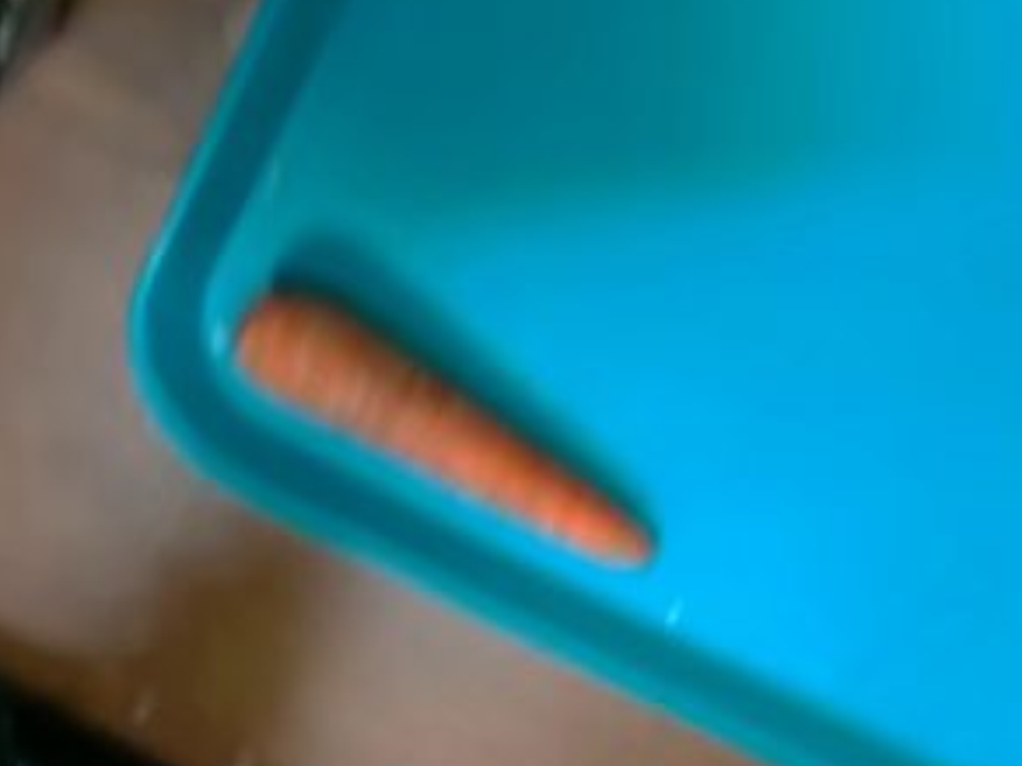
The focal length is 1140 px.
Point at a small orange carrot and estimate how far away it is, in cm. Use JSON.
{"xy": [316, 358], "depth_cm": 27.5}
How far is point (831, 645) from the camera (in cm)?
33.9
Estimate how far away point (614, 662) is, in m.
0.332
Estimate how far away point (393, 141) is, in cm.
27.8
